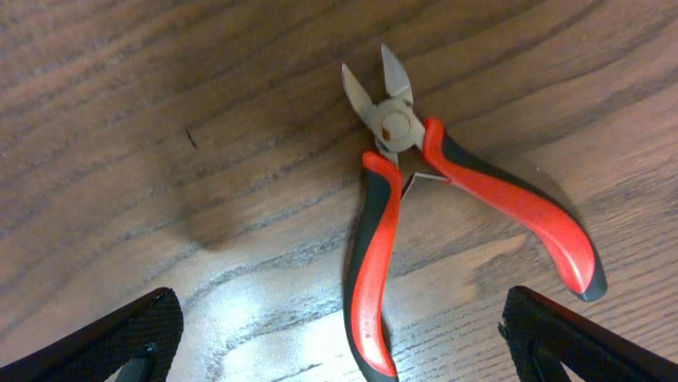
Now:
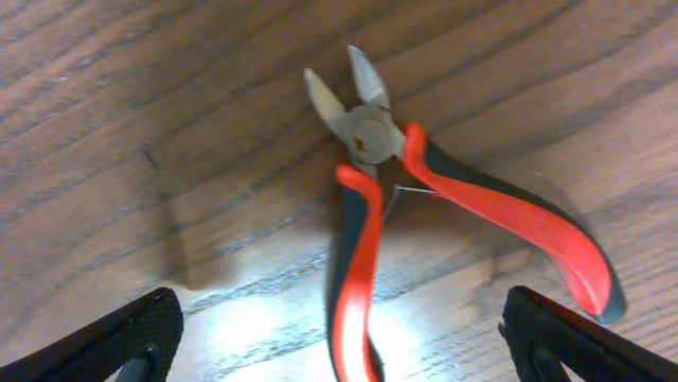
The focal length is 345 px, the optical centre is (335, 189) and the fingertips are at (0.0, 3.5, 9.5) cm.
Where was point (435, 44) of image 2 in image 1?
[455, 47]
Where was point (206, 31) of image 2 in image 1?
[250, 24]
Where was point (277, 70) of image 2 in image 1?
[312, 63]
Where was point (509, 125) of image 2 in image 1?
[515, 123]
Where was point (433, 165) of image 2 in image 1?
[448, 155]
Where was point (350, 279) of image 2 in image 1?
[368, 259]
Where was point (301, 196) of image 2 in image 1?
[327, 179]
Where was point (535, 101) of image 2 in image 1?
[539, 103]
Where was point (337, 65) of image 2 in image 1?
[367, 62]
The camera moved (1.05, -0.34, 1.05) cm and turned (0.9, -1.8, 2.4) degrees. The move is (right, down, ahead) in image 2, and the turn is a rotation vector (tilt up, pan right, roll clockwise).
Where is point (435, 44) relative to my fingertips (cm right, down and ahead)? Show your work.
Match in image 1: (455, 47)
Lens distortion: small
With the camera's turn undone = (455, 47) rotated by (-0.9, 1.8, -2.4) degrees = (460, 47)
Disparity in x = 460 - 435 = 25 px
Pixels from centre = 460 - 335 = 125 px
Depth = (focal length * move right - pixels from centre * move ahead) / disparity = (345 * 1.05 - 125 * 1.05) / 25 = (362.25 - 131.25) / 25 = 231 / 25 = 9.2 cm
Right of the camera = (x - centre x) * depth / focal length = (435 - 335) * 9.2 / 345 = 2.7 cm
Down from the camera = (y - centre y) * depth / focal length = (44 - 189) * 9.2 / 345 = -3.9 cm
From the fingertips = (right, down, depth) - fingertips = (2.7, -3.9, 9.2) - (0.0, 3.5, 9.5) = (2.7, -7.4, -0.3) cm
If I closed now, would that point be between the fingertips? no
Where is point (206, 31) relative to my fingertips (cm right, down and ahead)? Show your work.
Match in image 1: (250, 24)
Lens distortion: small
With the camera's turn undone = (250, 24) rotated by (-0.9, 1.8, -2.4) degrees = (255, 35)
Disparity in x = 255 - 206 = 49 px
Pixels from centre = 255 - 335 = -80 px
Depth = (focal length * move right - pixels from centre * move ahead) / disparity = (345 * 1.05 - (-80) * 1.05) / 49 = (362.25 - (-84)) / 49 = 446.25 / 49 = 9.1 cm
Right of the camera = (x - centre x) * depth / focal length = (206 - 335) * 9.1 / 345 = -3.4 cm
Down from the camera = (y - centre y) * depth / focal length = (31 - 189) * 9.1 / 345 = -4.2 cm
From the fingertips = (right, down, depth) - fingertips = (-3.4, -4.2, 9.1) - (0.0, 3.5, 9.5) = (-3.4, -7.7, -0.4) cm
If I closed now, would that point be between the fingertips? no
